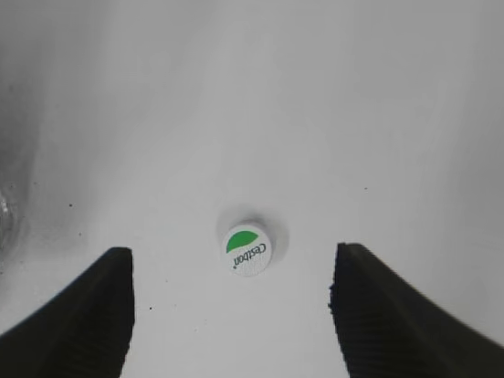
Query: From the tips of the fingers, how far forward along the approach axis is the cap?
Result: Close to 135 millimetres.
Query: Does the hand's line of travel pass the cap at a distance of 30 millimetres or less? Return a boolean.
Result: false
